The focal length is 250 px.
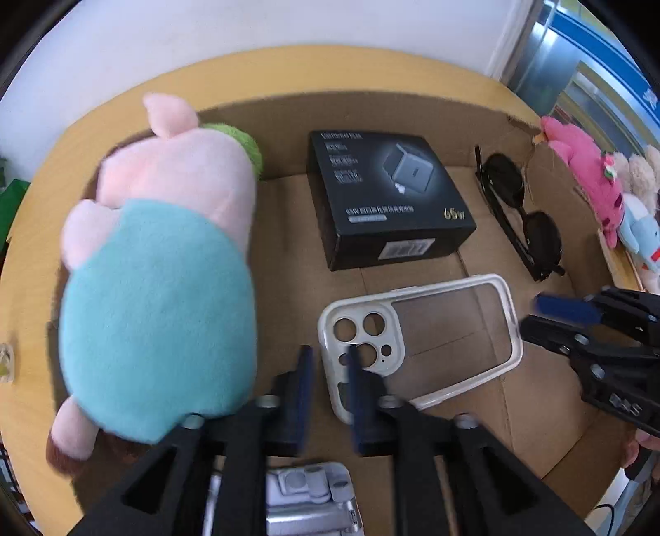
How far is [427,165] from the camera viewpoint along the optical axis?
164mm

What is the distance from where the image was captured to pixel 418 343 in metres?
0.16

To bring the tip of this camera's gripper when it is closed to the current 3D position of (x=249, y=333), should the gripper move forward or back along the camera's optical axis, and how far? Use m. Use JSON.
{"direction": "back", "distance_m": 0.032}

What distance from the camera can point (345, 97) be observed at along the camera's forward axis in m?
0.14

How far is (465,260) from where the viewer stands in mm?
186

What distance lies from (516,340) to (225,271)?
0.676 feet

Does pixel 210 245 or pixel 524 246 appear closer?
pixel 210 245

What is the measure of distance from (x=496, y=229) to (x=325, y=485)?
249mm

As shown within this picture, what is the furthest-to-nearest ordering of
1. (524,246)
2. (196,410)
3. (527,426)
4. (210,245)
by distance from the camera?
(524,246)
(527,426)
(210,245)
(196,410)

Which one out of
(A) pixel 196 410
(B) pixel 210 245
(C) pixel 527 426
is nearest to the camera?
(A) pixel 196 410

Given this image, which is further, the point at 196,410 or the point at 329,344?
the point at 329,344

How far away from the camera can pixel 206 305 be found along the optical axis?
0.08 meters

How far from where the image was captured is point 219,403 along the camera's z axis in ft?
0.24

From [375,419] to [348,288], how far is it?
4.12 inches

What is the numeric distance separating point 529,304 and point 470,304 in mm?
73

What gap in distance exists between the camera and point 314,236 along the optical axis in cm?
18.1

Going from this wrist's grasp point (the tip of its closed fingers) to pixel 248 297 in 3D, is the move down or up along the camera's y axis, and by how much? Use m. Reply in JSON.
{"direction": "up", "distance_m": 0.030}

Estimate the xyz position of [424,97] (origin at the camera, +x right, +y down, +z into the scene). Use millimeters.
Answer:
(74, -149, 150)

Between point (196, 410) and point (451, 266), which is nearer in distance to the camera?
point (196, 410)

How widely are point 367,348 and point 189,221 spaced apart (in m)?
0.12

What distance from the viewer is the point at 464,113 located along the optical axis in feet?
0.54

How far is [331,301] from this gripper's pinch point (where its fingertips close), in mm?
42

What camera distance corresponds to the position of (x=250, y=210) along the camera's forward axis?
0.420 feet

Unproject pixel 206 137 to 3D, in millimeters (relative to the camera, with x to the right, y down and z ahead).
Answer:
(-67, -81, 108)

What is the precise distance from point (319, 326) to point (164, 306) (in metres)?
0.10

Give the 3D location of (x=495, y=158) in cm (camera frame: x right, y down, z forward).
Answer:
(16.3, -12.6, 18.8)

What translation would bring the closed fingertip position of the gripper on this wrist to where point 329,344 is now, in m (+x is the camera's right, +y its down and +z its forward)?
(0.000, 0.000, 0.021)
